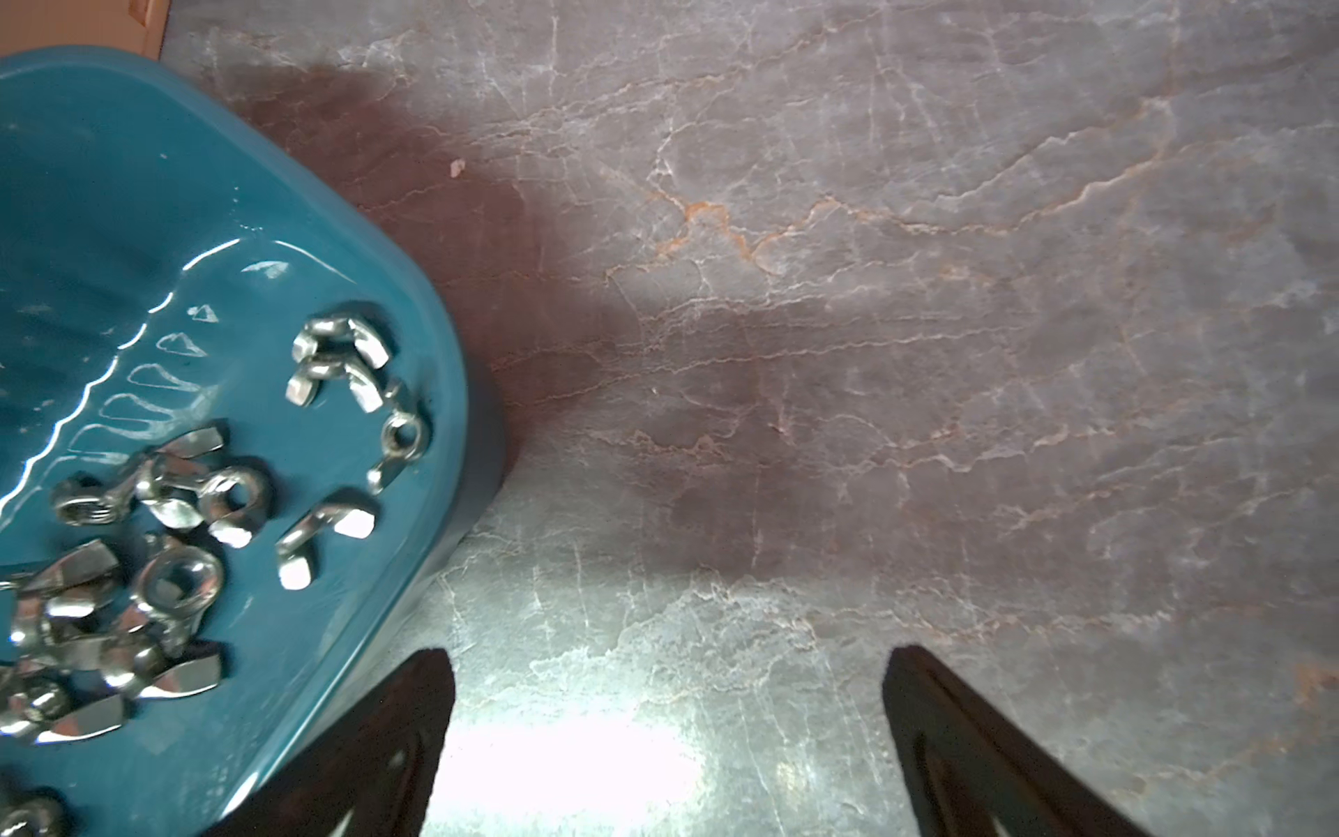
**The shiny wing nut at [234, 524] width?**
2.4 cm or so.

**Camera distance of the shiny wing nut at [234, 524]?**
The depth is 16.1 cm.

